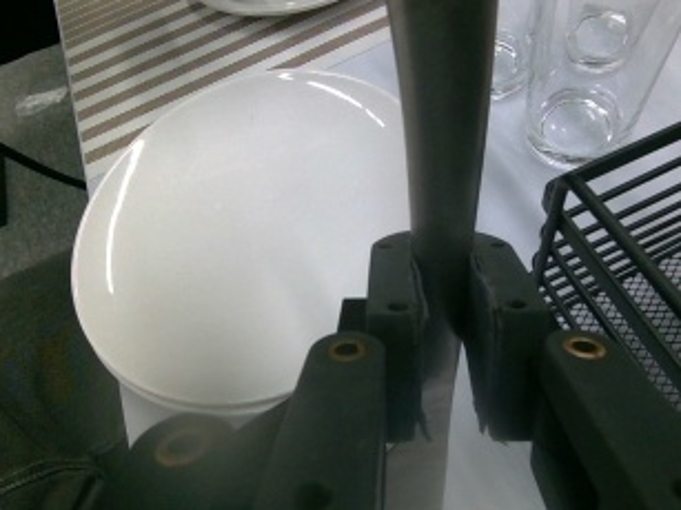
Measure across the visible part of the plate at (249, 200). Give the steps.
True span ≈ 20.1 cm
Opposite edges: (123, 382), (352, 80)
Span in the image = sqrt((352 - 123)^2 + (382 - 80)^2) = 379 px
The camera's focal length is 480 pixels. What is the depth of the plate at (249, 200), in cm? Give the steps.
Depth = focal length * true span / span in the image = 480 * 20.1 / 379 = 25.5 cm
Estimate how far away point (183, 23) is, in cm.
38.2
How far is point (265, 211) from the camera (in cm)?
27.2
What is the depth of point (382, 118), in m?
0.276
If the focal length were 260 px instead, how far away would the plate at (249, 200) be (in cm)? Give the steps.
Depth = focal length * true span / span in the image = 260 * 20.1 / 379 = 13.8 cm
